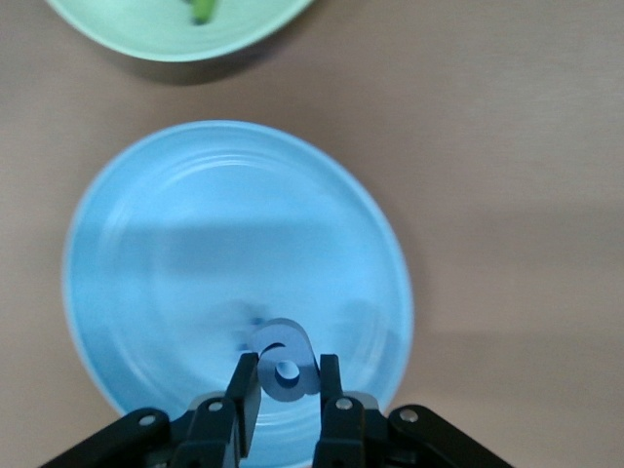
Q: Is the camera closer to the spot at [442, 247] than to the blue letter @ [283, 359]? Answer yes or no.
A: no
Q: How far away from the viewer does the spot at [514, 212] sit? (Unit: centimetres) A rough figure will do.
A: The camera is 20 cm from the spot at [514, 212].
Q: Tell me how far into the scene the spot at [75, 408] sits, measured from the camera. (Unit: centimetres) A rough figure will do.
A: 27 cm or so.
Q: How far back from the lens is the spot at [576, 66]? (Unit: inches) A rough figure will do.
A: It's roughly 7 in from the lens.
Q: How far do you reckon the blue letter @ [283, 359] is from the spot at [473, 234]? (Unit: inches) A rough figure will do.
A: About 5 in, straight-line.
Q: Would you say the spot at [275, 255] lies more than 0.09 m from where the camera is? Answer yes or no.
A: yes
